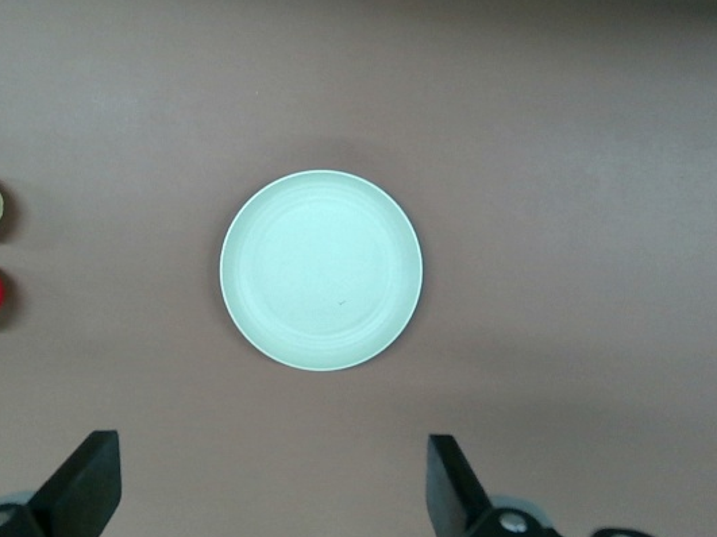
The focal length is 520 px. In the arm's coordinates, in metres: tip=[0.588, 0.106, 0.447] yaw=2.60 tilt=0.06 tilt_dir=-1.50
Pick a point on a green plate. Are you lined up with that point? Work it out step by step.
Green plate: at (319, 263)
Spot straight below the gripper: (313, 283)
Offset right in the picture: about 0.007 m
Offset up in the picture: about 0.023 m
Picture right, in the arm's axes = (cos(yaw), sin(yaw)) = (cos(2.60), sin(2.60)) = (-0.857, 0.516)
Picture up, in the arm's axes = (-sin(yaw), cos(yaw)) = (-0.516, -0.857)
Move = offset right * picture right + offset up * picture up = 0.007 * (-0.857, 0.516) + 0.023 * (-0.516, -0.857) = (-0.018, -0.016) m
Target = tip + move = (0.588, 0.106) + (-0.018, -0.016) = (0.570, 0.090) m
Distance to move = sqrt((-0.018)^2 + (-0.016)^2) = 0.024 m
Lined up (within 0.02 m)? 0.024 >= 0.02, so no
